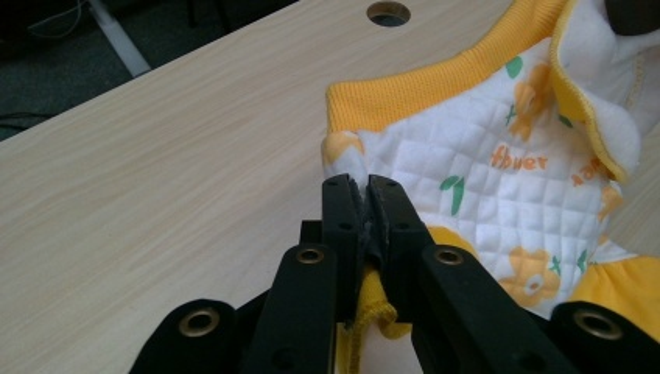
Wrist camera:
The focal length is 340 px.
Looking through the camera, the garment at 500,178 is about 13.0 cm away.
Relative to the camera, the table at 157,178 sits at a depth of 27.2 cm.
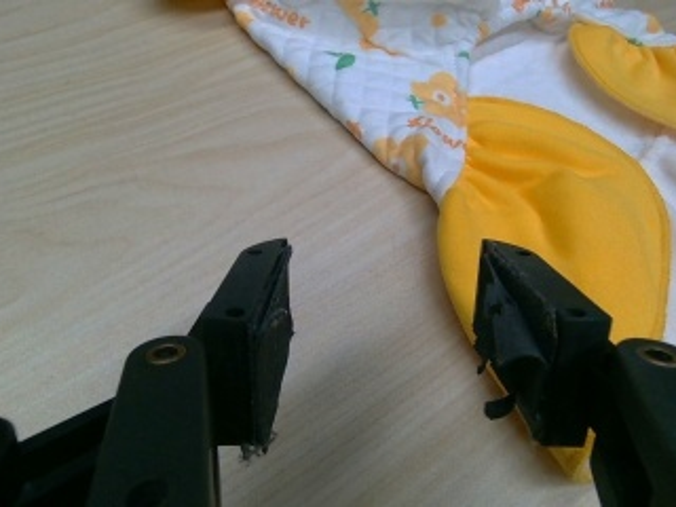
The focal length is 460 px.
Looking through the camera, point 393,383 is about 12.9 cm away.
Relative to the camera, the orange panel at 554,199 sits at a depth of 15.9 cm.
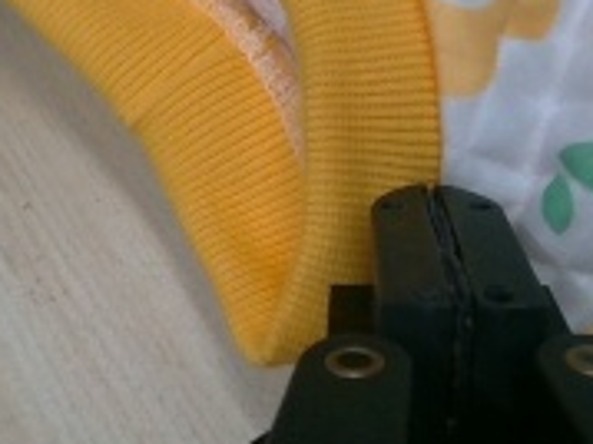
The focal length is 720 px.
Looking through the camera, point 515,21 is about 10.7 cm away.
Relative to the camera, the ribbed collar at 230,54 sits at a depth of 10.3 cm.
